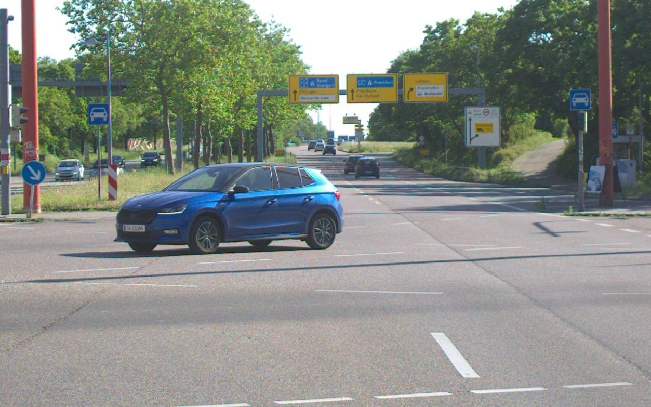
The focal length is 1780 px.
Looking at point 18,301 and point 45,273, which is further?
point 45,273

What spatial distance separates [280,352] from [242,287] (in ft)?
21.1

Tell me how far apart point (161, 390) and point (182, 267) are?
41.2 feet

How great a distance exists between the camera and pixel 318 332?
51.5 ft

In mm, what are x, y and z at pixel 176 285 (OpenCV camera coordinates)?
(-1767, 958, 21073)

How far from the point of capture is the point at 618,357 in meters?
14.0

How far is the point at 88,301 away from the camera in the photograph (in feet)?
62.1

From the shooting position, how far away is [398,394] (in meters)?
11.9

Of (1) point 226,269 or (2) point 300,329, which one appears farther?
(1) point 226,269

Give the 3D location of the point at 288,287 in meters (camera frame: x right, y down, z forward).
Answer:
(-0.43, 0.97, 20.63)

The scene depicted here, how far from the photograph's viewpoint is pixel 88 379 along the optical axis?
12404 millimetres

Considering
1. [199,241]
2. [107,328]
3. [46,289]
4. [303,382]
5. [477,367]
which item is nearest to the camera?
[303,382]

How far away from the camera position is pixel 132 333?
15518 mm

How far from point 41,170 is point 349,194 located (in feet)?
50.5

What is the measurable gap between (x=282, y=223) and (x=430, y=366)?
15.6 meters

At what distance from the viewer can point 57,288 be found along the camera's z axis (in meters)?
20.3

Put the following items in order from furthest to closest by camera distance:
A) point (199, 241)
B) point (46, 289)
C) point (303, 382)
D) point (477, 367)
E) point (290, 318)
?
point (199, 241), point (46, 289), point (290, 318), point (477, 367), point (303, 382)

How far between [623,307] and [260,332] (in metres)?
4.48

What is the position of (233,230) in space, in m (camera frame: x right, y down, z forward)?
(-1.46, 0.43, 28.21)

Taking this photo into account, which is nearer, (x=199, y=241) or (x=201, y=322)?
(x=201, y=322)

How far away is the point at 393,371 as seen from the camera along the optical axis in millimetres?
13010

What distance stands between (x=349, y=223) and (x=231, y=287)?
31.1 feet

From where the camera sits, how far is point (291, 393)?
1189 centimetres
